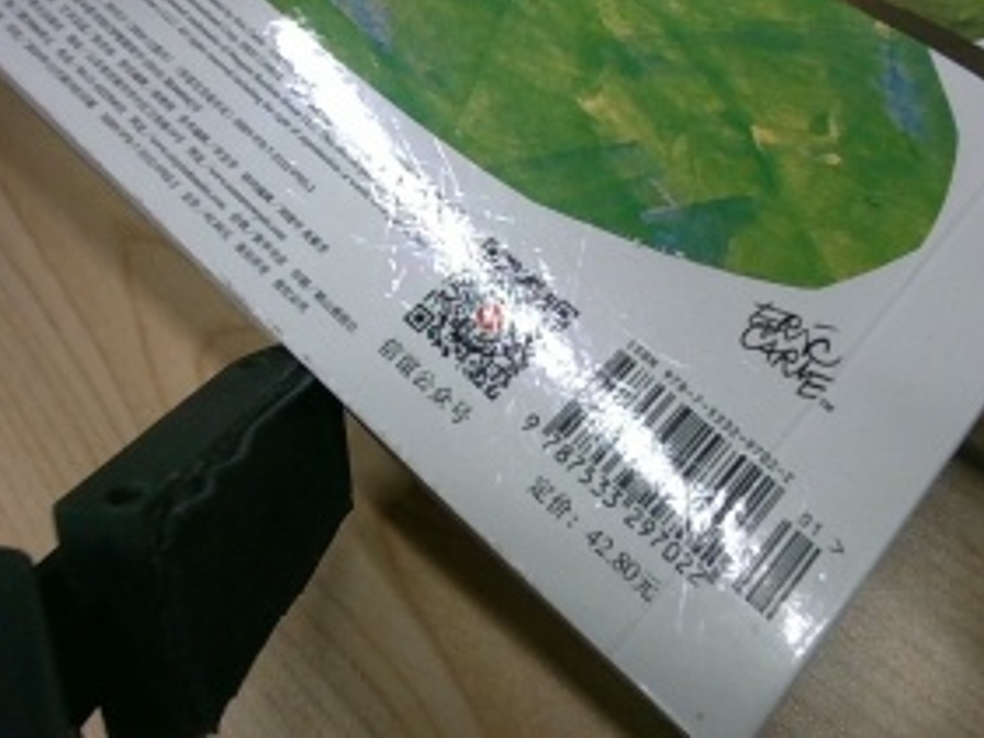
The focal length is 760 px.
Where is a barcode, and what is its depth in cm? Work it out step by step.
Location: (719, 494)
Opposite edges: (583, 396), (804, 573)
Apparent size = sqrt((804 - 583)**2 + (573 - 396)**2) = 283 px
Physical size ~ 2.7 cm
Depth = focal length * physical size / apparent size = 760 * 2.7 / 283 = 7.3 cm
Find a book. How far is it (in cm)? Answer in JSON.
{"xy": [653, 176], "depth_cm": 8.3}
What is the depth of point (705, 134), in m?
0.09
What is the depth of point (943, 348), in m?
0.08
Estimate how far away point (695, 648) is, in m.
0.07
